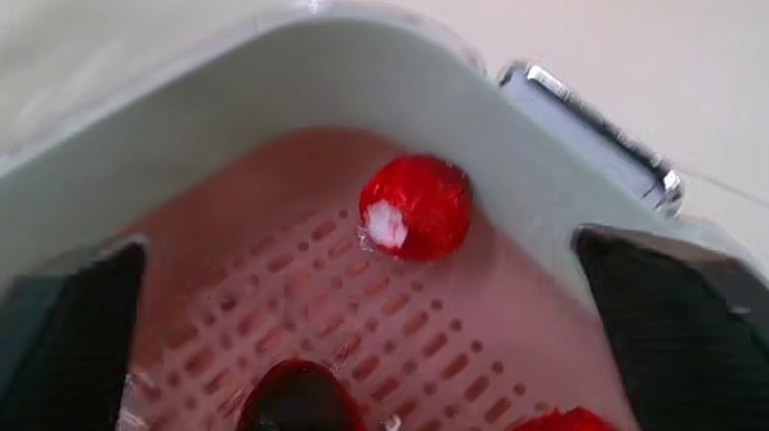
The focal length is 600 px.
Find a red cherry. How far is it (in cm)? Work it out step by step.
Pixel: (416, 204)
Edge pixels: (359, 207), (471, 207)
Size in pixels = 471 - 359 = 112 px
Actual size ≈ 3.0 cm
Distance = focal length × actual size / size in pixels = 600 × 3.0 / 112 = 16.1 cm
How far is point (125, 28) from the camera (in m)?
0.26
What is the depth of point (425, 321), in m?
0.16
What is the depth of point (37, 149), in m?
0.14
